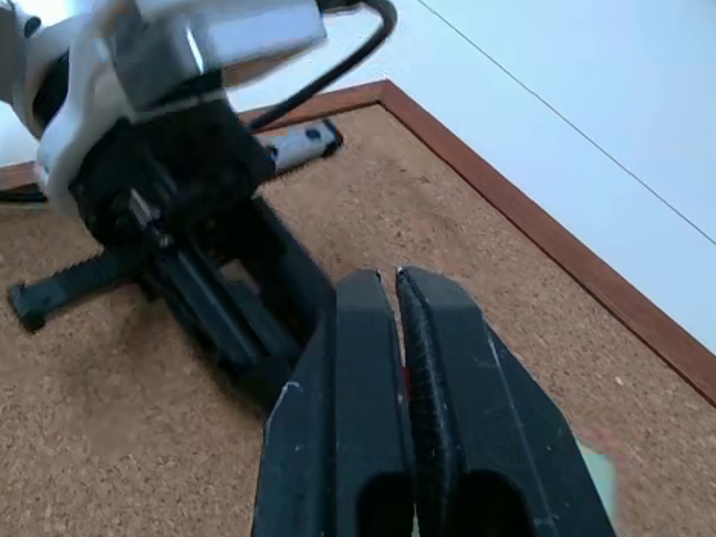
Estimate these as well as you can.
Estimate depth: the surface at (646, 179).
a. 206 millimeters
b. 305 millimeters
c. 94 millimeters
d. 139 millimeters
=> b
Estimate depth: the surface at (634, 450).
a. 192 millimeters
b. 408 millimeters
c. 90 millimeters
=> a
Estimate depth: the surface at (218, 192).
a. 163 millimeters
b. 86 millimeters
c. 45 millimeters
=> a
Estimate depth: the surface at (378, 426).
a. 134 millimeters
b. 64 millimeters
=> b
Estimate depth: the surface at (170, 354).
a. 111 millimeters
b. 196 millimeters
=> b
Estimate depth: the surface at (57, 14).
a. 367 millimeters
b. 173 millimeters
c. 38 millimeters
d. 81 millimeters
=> b
